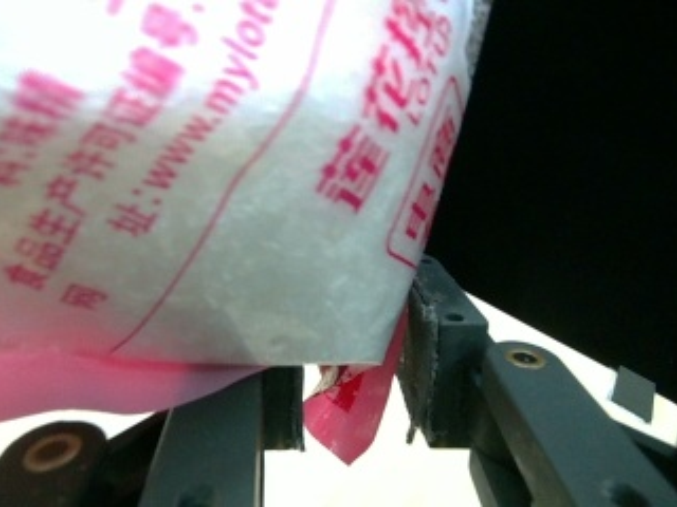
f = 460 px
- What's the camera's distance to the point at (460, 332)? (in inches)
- About 3.0 inches from the camera.
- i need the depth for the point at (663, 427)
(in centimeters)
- Approximately 25.4 centimeters.
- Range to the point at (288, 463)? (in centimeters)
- The camera is 17.2 centimeters from the point at (288, 463).
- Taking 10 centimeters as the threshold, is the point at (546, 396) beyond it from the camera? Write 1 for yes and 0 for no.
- 0
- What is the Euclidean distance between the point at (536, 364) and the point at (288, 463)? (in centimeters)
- They're about 12.9 centimeters apart.
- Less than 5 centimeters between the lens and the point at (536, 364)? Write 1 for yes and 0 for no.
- 0
